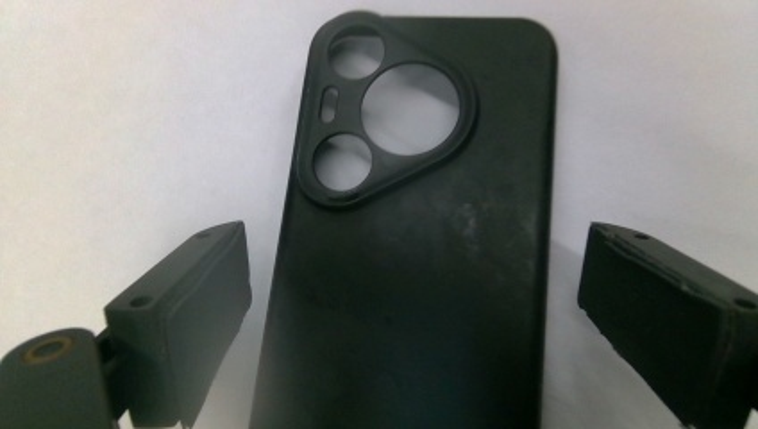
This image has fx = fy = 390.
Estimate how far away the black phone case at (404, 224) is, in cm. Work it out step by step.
True size: about 7.7 cm
Edge pixels: (282, 218), (547, 231)
Size in pixels = sqrt((547 - 282)^2 + (231 - 218)^2) = 265 px
Distance = focal length * true size / size in pixels = 390 * 7.7 / 265 = 11.3 cm
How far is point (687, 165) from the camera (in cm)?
11.3
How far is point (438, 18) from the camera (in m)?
0.121
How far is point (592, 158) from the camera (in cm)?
11.7
